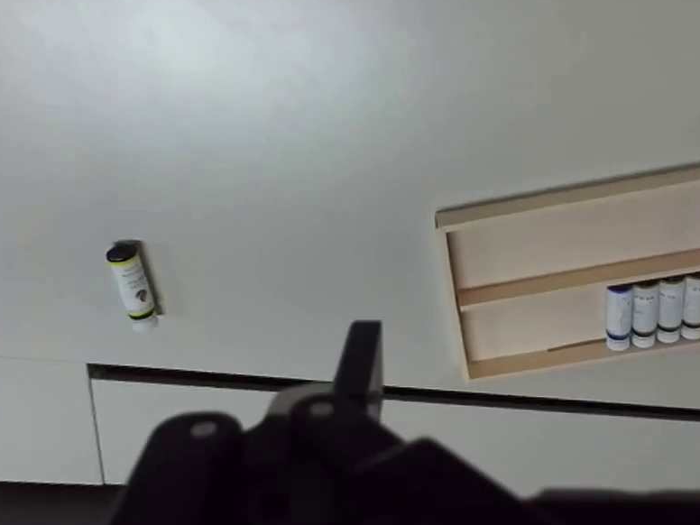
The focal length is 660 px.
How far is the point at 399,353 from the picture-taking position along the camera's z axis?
648mm

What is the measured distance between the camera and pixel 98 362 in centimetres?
66.1

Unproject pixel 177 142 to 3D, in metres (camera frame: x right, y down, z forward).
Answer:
(-0.131, -0.093, 0.535)

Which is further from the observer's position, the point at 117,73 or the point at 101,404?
the point at 101,404

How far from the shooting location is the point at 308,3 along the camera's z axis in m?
0.474

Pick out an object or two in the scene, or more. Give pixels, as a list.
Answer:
- blue band (619, 315)

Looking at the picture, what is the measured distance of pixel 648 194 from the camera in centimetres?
53.1

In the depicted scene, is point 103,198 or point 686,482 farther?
point 686,482

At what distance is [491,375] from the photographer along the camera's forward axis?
63.2cm

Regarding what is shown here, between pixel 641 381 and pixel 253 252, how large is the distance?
0.417 m

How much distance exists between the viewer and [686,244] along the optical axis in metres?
0.567

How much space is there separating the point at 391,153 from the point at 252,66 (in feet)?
0.402

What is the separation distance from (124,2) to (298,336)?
31.2 cm

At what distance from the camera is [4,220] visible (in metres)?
0.577

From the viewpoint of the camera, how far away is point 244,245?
58.6 centimetres

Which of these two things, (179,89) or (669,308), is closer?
(179,89)

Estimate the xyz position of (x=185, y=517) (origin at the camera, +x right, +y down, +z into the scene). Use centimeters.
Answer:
(-2.2, 3.4, 9.1)

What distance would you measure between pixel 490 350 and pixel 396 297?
0.113 m
